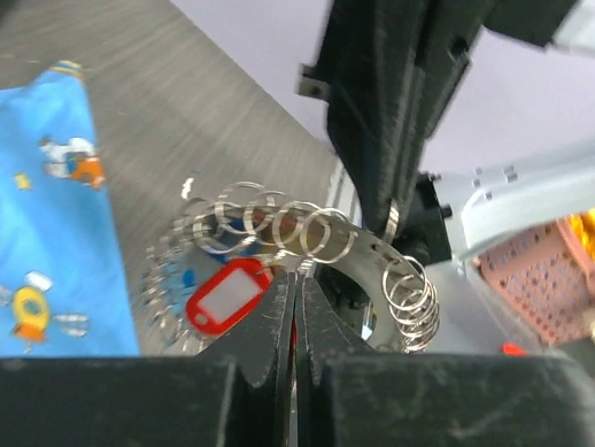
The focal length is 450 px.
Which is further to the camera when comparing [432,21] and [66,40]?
[66,40]

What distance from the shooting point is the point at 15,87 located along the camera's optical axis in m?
0.360

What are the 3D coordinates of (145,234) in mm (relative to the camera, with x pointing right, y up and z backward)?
(-124, -9, -368)

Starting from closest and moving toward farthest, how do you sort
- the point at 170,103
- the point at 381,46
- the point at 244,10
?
the point at 381,46
the point at 170,103
the point at 244,10

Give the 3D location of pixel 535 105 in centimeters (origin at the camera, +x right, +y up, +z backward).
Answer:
(34.8, 17.3, -65.5)

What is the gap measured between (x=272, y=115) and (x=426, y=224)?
31.6 cm

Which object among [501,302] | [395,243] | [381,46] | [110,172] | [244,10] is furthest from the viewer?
[501,302]

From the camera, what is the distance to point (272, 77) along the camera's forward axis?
69.0 centimetres

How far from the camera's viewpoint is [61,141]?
13.61 inches

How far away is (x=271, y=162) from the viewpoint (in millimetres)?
561

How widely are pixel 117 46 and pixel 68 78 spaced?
0.379ft

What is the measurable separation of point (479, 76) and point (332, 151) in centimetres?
24.9

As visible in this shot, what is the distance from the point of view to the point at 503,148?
0.703 m

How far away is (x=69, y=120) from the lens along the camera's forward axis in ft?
1.180

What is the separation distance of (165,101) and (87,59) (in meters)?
0.084

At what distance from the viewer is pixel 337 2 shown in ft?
0.674

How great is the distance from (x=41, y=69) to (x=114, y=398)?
1.446 feet

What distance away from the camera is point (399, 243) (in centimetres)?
41.1

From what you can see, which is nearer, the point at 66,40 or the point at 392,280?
the point at 392,280

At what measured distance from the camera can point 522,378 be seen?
0.033 metres

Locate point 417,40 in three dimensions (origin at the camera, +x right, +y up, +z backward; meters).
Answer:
(0.049, 0.074, -0.184)

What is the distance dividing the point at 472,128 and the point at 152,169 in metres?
0.500

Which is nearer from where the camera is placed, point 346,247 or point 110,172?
point 346,247
